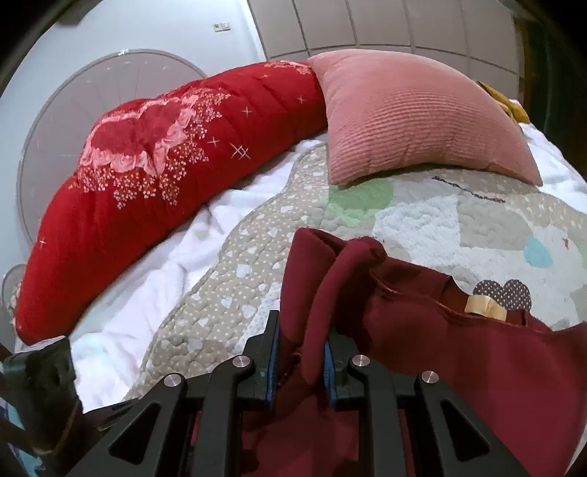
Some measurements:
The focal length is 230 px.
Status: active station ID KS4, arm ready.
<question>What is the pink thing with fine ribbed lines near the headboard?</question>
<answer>A pillow</answer>
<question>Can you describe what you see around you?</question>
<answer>I'm looking at a bed with a patterned, patchwork-style cover and white bedding. Two cushions lie toward the far side, in front of a padded grey headboard, and there is cloth in the foreground by my black gripper.</answer>
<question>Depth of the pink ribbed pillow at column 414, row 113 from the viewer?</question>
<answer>~20.4 centimeters</answer>
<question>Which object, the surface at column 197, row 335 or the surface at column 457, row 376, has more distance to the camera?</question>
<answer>The surface at column 197, row 335</answer>
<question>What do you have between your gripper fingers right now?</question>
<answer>I have a bunched-up fold of dark red fabric between my fingers.</answer>
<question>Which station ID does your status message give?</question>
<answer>My status message gives the station ID as KS4.</answer>
